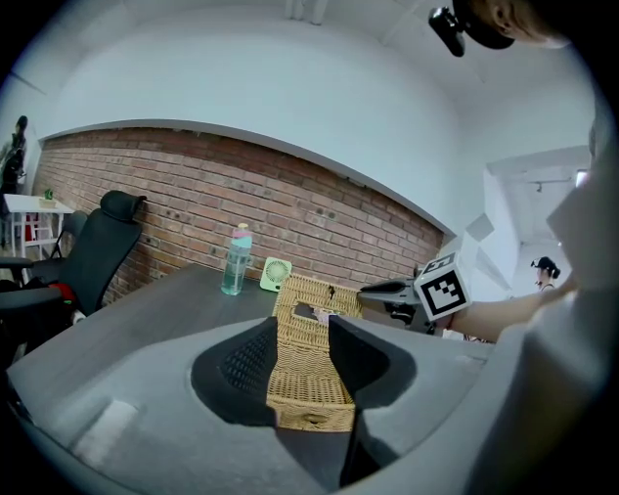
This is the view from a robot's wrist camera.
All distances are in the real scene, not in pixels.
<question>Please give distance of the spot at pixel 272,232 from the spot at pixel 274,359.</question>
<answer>Looks like 69.1 centimeters.</answer>
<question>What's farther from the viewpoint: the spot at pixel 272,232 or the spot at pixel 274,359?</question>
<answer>the spot at pixel 272,232</answer>
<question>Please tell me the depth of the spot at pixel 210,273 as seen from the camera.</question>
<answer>Roughly 63.1 centimeters from the viewpoint.</answer>
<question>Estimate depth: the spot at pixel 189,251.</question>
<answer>I'd estimate 66.0 centimeters.</answer>
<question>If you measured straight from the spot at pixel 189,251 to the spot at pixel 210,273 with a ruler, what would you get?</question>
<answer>Close to 19.6 centimeters.</answer>
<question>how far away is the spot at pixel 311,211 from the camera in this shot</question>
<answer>Approximately 78.1 centimeters.</answer>
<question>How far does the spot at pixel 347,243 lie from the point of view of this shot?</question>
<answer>Somewhere near 84.9 centimeters.</answer>
